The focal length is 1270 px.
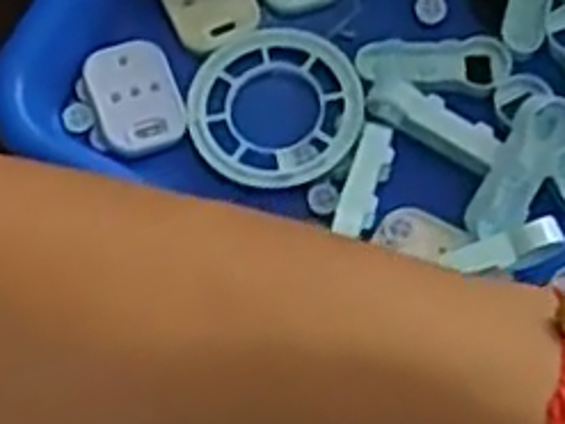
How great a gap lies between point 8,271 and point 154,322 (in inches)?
1.37

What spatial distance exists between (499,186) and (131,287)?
0.517ft

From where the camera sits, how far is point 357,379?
29.1 cm

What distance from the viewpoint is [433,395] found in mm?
293

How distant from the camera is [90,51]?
43.0cm

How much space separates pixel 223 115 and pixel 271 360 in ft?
0.503

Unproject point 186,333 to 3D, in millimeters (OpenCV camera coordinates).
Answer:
(-22, 27, 285)

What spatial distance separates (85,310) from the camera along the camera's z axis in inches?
11.25

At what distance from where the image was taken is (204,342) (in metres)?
0.286

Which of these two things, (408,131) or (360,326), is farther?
(408,131)

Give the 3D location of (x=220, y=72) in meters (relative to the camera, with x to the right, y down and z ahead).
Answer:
(-0.021, -0.047, 0.429)

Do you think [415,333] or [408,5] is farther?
[408,5]

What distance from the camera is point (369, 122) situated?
16.38 inches

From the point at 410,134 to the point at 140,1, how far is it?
104 mm

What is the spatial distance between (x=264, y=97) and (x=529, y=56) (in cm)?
8.9

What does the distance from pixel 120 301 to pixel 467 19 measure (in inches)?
7.89

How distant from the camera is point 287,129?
42.5 centimetres

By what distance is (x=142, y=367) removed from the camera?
289 millimetres

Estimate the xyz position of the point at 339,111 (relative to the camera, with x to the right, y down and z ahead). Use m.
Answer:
(0.019, -0.033, 0.421)

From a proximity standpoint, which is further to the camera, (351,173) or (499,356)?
(351,173)

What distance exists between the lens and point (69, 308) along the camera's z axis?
285 mm
